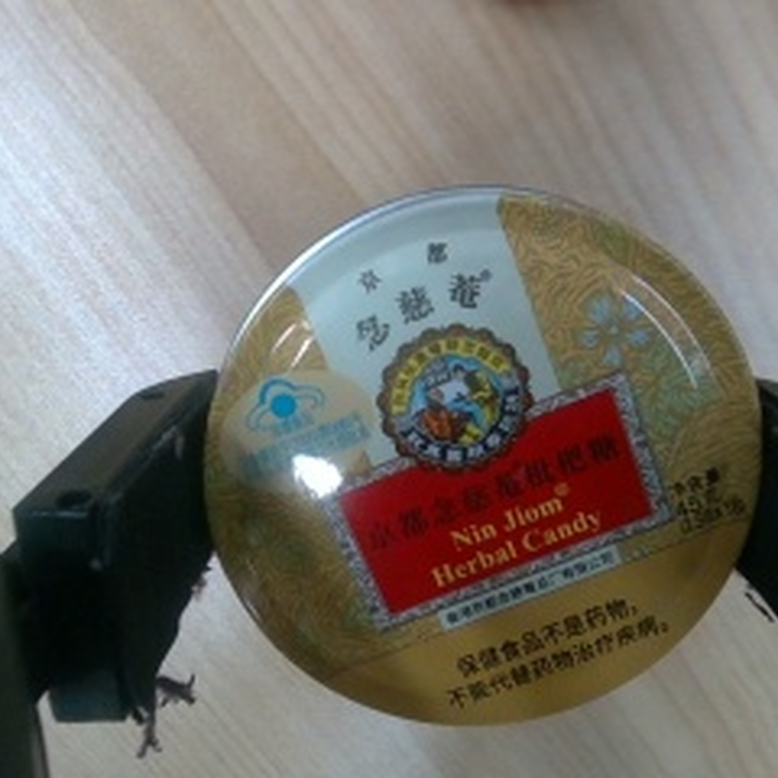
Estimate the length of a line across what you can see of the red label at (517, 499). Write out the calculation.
True size: about 3.3 cm
Edges: (365, 561), (632, 453)
Apparent size = sqrt((632 - 365)^2 + (561 - 453)^2) = 288 px
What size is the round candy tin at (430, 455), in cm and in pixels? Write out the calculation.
True size: about 6.5 cm
Edges: (209, 455), (756, 455)
Apparent size = 756 - 209 = 547 px
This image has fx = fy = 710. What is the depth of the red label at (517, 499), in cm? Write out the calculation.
Distance = focal length * true size / apparent size = 710 * 3.3 / 288 = 8.1 cm
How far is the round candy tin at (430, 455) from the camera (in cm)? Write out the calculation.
Distance = focal length * true size / apparent size = 710 * 6.5 / 547 = 8.4 cm
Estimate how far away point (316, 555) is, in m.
0.082
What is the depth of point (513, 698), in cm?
8.6
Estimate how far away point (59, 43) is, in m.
0.134
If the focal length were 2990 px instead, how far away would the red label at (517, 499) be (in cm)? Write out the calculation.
Distance = focal length * true size / apparent size = 2990 * 3.3 / 288 = 34.3 cm
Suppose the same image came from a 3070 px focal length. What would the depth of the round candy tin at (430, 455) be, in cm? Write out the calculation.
Distance = focal length * true size / apparent size = 3070 * 6.5 / 547 = 36.5 cm
